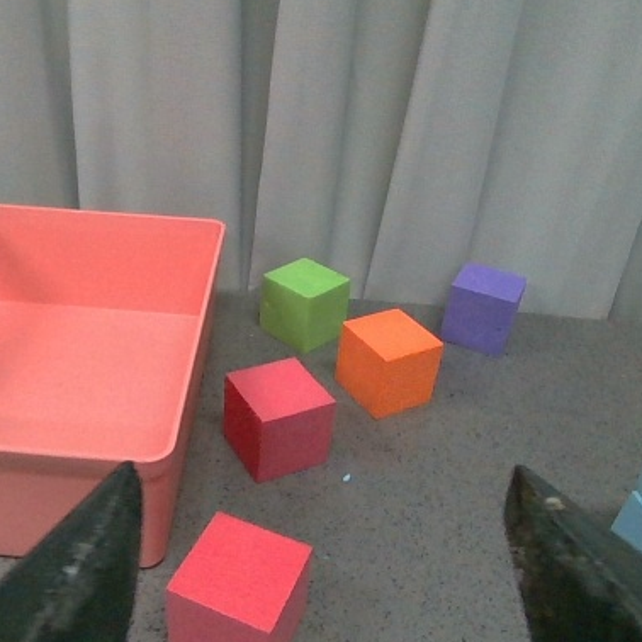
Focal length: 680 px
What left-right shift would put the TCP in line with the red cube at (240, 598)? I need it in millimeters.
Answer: Approximately 17 millimeters to the left.
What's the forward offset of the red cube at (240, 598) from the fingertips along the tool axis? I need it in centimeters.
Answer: The red cube at (240, 598) is 15.6 centimeters ahead.
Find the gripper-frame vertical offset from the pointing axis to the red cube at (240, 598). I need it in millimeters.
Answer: It's 205 millimeters down in the gripper's frame.
